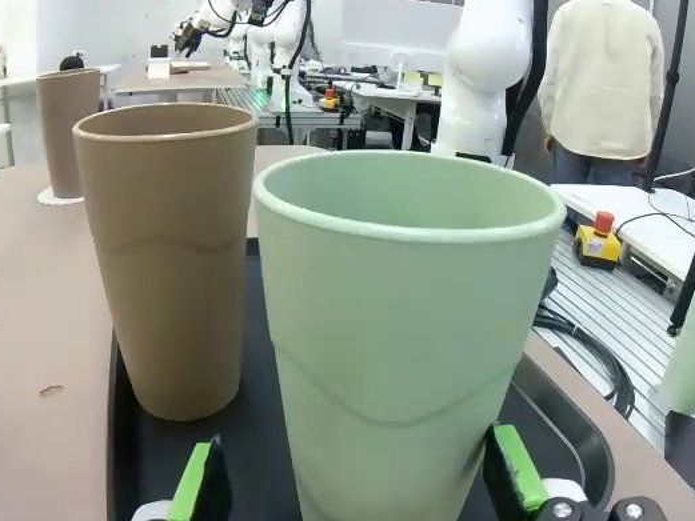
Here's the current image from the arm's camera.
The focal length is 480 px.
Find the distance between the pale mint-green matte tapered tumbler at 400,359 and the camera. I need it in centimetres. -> 10.6 centimetres.
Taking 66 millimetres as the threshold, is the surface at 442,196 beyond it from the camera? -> Yep.
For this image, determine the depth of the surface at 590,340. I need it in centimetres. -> 58.9 centimetres.
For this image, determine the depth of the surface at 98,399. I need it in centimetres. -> 25.5 centimetres.
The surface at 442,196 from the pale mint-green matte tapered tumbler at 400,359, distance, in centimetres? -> 7.4 centimetres.
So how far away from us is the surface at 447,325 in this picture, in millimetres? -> 101 millimetres.
